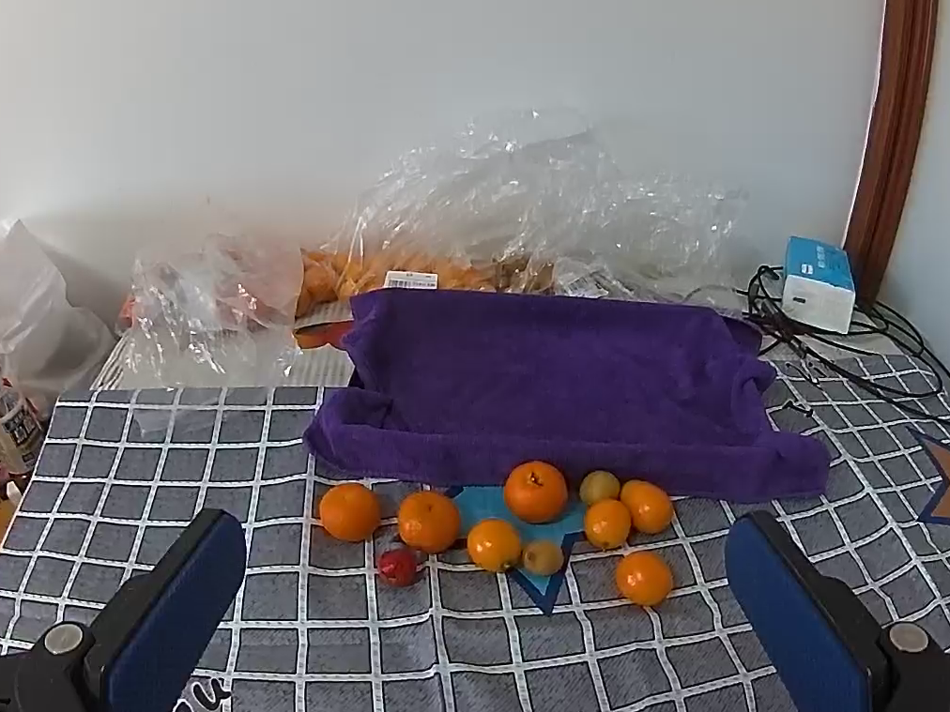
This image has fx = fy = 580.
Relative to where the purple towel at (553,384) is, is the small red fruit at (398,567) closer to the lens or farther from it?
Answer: closer
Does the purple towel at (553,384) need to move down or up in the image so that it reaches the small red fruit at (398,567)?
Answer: down
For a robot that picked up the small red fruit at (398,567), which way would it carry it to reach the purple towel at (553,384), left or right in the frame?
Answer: right
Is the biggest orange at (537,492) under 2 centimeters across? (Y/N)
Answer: N.
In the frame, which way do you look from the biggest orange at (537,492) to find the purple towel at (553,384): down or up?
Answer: up
